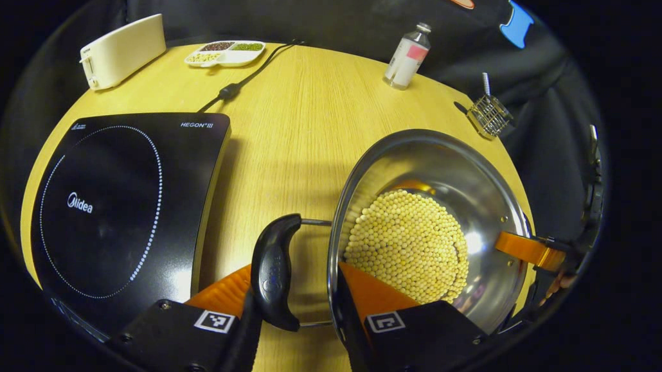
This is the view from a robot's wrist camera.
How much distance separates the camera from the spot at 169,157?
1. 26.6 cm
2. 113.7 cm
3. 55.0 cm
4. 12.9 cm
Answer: 4
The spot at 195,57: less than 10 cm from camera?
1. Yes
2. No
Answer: 2
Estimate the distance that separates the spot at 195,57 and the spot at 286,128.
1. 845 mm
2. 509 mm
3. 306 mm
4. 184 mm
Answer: 3
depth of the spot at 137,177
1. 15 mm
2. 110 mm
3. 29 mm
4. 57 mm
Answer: 2
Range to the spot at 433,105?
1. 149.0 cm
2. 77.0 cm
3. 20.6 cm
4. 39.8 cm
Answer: 4
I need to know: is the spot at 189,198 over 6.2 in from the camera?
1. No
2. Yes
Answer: 1
